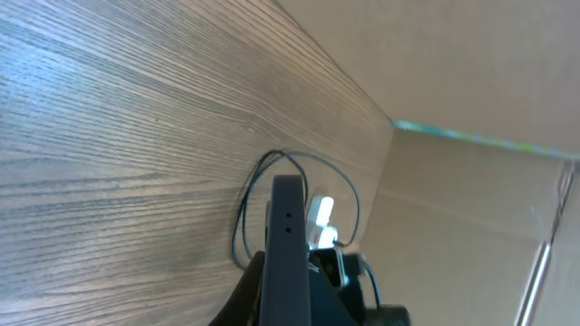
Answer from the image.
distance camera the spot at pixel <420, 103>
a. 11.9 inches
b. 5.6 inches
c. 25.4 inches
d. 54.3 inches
c
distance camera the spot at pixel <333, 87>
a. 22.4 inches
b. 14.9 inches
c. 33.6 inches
a
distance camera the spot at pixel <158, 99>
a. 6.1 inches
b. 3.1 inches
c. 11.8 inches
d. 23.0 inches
c
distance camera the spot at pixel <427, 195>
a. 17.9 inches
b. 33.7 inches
b
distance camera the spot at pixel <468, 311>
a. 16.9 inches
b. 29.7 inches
b
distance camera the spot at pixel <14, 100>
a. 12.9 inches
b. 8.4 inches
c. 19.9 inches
b
